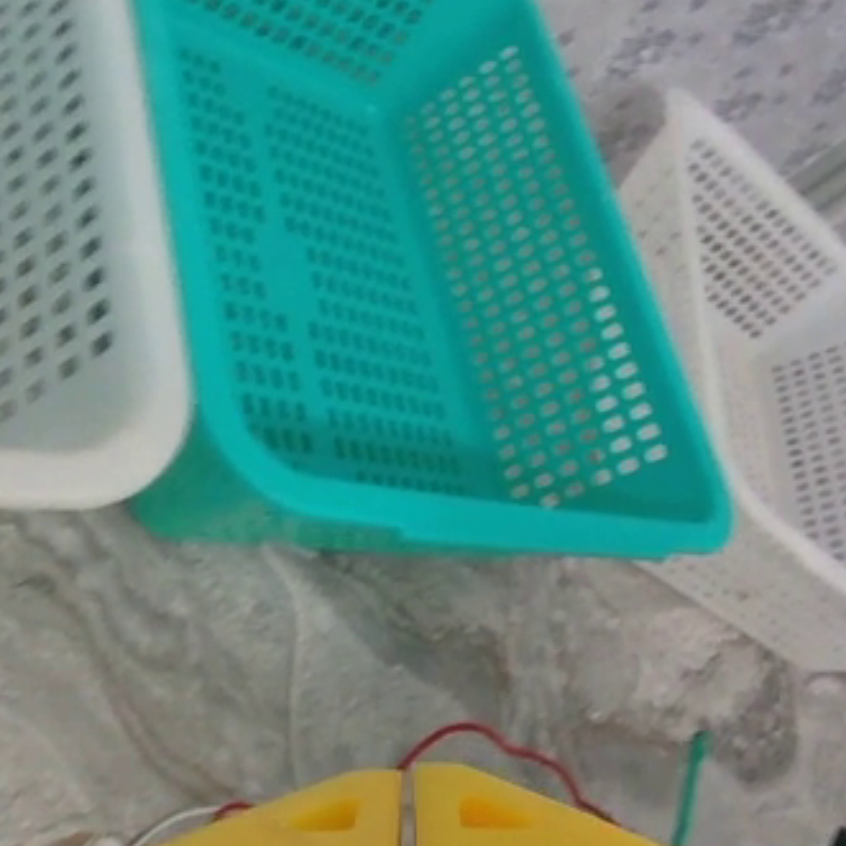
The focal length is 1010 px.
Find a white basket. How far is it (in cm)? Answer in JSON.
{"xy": [803, 343], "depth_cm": 76.1}
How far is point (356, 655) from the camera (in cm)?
39.4
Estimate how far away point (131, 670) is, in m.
0.33
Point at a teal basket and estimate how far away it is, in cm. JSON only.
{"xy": [435, 366], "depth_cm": 50.8}
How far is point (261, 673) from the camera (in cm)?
36.1
